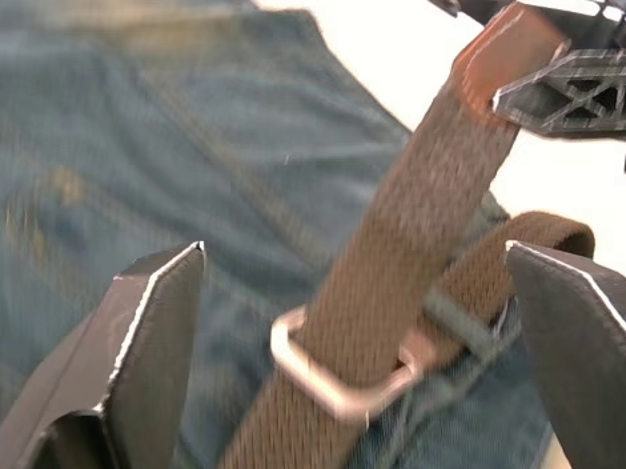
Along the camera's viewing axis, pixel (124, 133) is 24.6 cm out.
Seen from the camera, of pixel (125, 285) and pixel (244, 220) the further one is pixel (244, 220).
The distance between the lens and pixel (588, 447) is 7.4 cm.
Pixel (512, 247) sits 10.4 cm from the camera.
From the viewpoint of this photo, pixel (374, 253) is 17.0 cm away.
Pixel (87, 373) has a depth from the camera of 6.3 cm.
